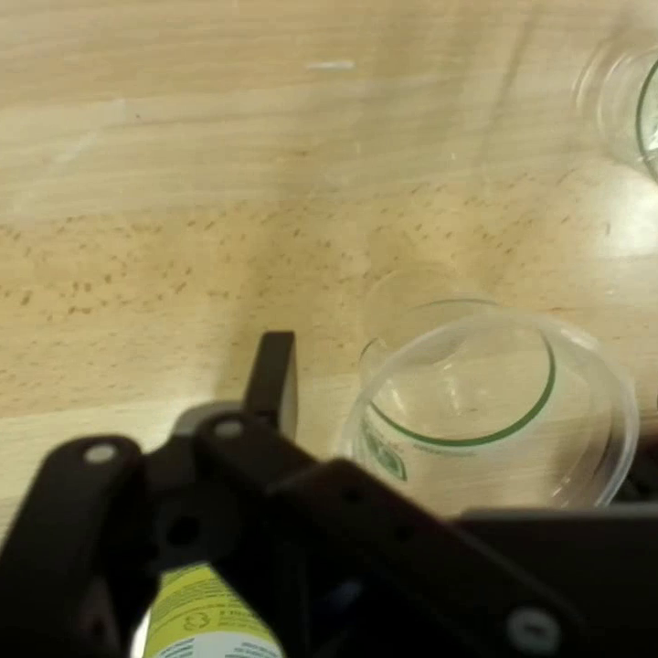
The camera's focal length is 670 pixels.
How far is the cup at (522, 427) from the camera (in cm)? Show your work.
Physical size ≈ 14.8 cm
Opposite edges: (362, 356), (626, 474)
Size in pixels = √((626 − 362)² + (474 − 356)²) = 289 px
Distance from the camera = focal length × physical size ÷ size in pixels = 670 × 14.8 ÷ 289 = 34.3 cm
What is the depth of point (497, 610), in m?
0.068
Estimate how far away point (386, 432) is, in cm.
33.1
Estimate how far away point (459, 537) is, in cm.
7.9
